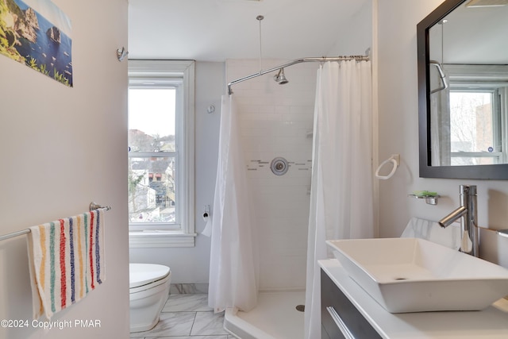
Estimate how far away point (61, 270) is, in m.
0.85
